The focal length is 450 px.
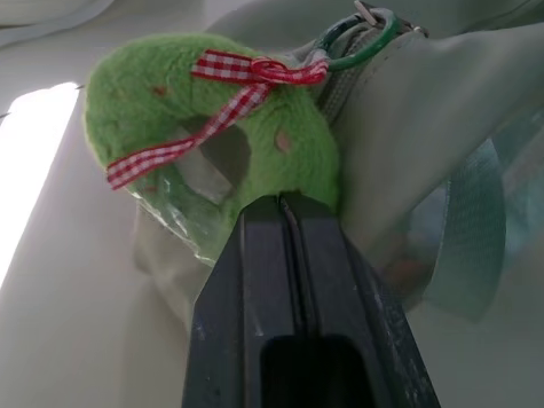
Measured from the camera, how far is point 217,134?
0.111 metres

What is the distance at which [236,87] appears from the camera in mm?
102

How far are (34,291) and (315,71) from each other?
17.2 cm

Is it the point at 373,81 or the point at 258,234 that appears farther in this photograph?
the point at 373,81

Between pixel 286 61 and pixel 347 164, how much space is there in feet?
0.095

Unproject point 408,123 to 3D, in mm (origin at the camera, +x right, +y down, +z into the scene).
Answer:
(31, -19, 106)

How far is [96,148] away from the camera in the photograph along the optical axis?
0.118 metres

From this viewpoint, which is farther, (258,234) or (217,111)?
(217,111)

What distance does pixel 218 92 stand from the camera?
103 mm

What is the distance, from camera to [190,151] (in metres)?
0.119

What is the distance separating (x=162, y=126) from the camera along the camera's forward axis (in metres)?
0.112

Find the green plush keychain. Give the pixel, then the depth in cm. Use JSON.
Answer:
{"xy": [214, 136], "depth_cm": 11.3}

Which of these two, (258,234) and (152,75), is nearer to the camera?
(258,234)

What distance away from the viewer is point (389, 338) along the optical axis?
0.063 m

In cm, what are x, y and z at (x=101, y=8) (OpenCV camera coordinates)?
(-13.4, -15.4, 33.9)

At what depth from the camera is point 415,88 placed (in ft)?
0.350

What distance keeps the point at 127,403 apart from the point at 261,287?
0.144 m

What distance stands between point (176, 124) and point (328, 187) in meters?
0.040
